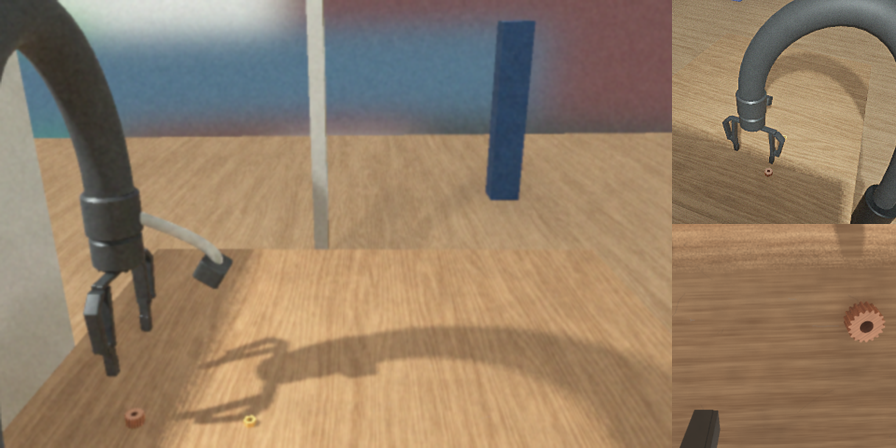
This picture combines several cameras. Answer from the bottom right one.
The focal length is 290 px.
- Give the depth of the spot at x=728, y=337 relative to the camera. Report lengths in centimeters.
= 19.0
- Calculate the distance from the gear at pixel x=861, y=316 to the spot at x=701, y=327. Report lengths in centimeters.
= 10.0
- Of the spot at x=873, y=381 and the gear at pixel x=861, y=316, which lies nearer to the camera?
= gear at pixel x=861, y=316
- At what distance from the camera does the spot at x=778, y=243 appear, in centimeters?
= 16.0
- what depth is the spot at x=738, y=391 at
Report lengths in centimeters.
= 21.5
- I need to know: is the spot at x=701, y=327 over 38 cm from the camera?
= no
